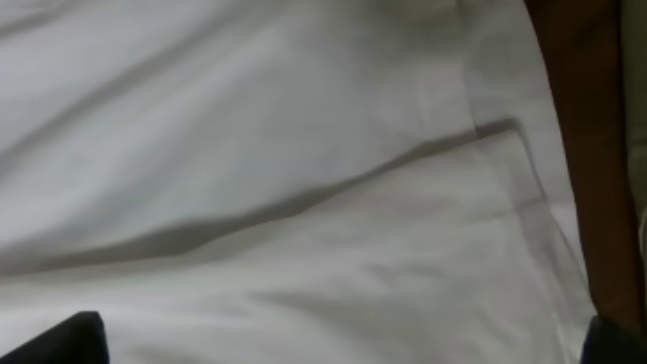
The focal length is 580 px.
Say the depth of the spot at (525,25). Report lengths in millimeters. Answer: Estimated at 229 mm.
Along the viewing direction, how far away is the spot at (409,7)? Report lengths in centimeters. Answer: Approximately 23 cm.
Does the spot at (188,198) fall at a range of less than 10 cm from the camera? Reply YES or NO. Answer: NO
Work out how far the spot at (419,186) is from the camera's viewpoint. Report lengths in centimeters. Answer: 23 cm, roughly.
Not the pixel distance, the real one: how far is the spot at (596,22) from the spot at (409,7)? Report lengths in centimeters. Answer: roughly 8 cm
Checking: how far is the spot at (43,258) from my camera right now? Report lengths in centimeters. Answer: Depth: 25 cm.
